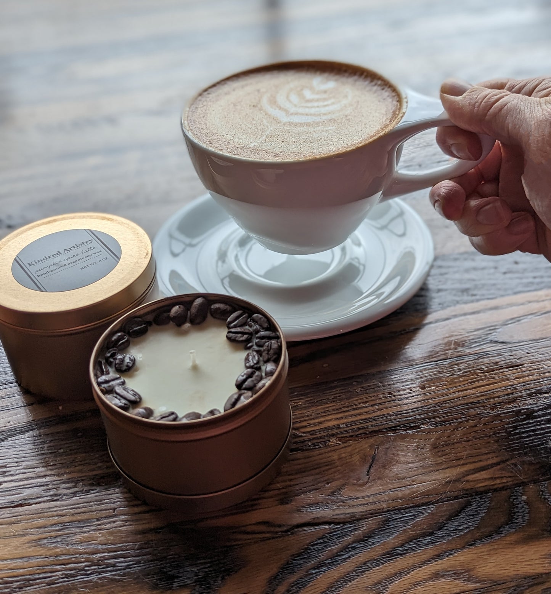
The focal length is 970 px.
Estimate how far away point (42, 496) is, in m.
0.421
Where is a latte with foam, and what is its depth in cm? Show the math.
Location: (293, 111)
Edges: (184, 120), (400, 104)
Span in pixels = sqrt((400 - 184)^2 + (120 - 104)^2) = 217 px
Actual span: about 11.2 cm
Depth = focal length * actual span / span in pixels = 970 * 11.2 / 217 = 50.1 cm
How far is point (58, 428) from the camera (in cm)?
44.9
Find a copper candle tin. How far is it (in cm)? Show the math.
Location: (199, 443)
Edges: (110, 452), (290, 423)
Span in pixels = sqrt((290 - 110)^2 + (452 - 423)^2) = 182 px
Actual span: about 7.5 cm
Depth = focal length * actual span / span in pixels = 970 * 7.5 / 182 = 40.0 cm
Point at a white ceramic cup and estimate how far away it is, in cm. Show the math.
Location: (324, 179)
Edges: (219, 203), (488, 136)
Span in pixels = sqrt((488 - 219)^2 + (203 - 136)^2) = 277 px
Actual span: about 13.3 cm
Depth = focal length * actual span / span in pixels = 970 * 13.3 / 277 = 46.6 cm
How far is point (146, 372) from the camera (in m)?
0.416
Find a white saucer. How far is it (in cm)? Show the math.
Location: (305, 277)
Edges: (155, 258), (424, 275)
Span in pixels = sqrt((424 - 155)^2 + (275 - 258)^2) = 270 px
Actual span: about 14.7 cm
Depth = focal length * actual span / span in pixels = 970 * 14.7 / 270 = 52.8 cm
